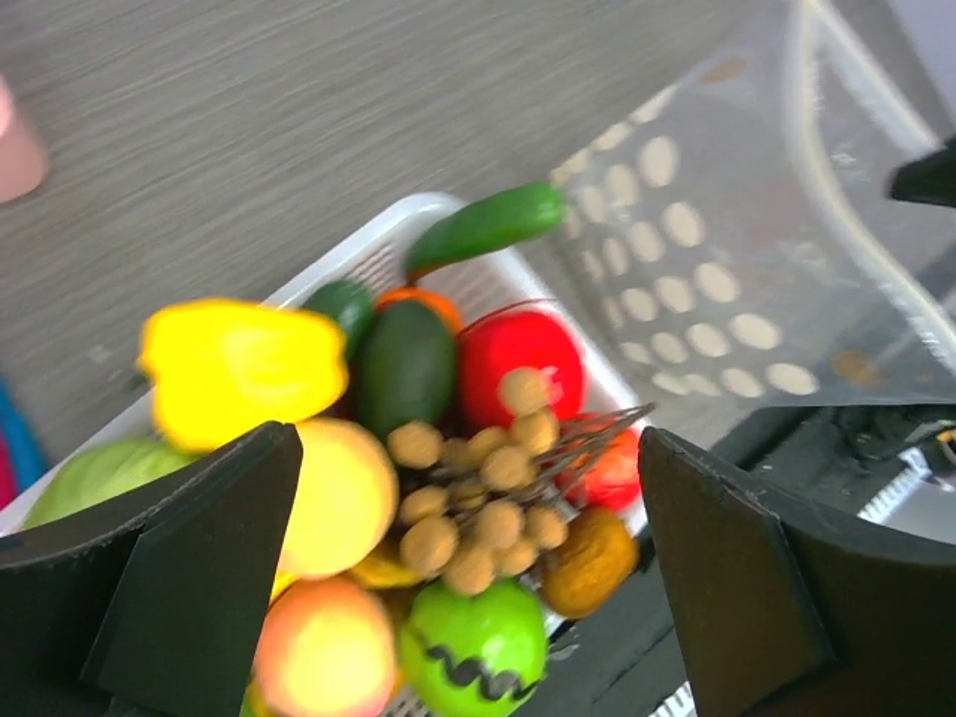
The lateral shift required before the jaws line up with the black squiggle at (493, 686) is 1.0 centimetres right.
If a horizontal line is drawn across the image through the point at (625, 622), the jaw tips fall above it.
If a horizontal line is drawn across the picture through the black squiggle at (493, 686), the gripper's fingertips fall above it.
